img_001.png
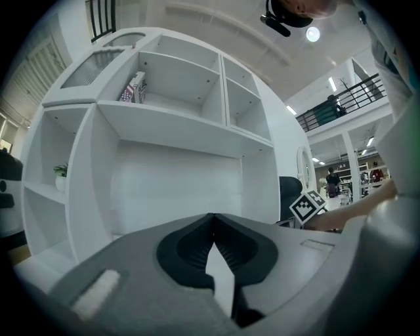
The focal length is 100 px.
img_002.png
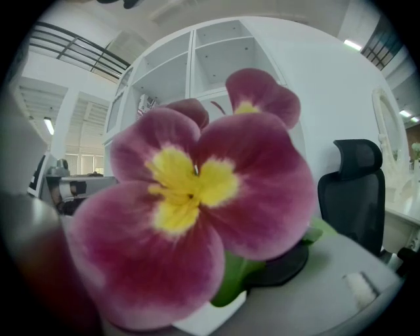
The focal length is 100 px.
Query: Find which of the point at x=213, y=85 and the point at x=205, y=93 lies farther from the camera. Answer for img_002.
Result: The point at x=213, y=85
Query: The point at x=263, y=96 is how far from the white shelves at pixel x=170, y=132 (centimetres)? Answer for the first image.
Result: 135.7 centimetres
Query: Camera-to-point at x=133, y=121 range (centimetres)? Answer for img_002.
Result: 44.6 centimetres
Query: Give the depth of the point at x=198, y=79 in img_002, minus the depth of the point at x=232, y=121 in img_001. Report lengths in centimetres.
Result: -38.0 centimetres
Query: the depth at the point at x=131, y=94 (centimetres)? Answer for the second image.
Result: 41.4 centimetres
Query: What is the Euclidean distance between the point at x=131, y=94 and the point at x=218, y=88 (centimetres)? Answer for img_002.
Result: 55.2 centimetres
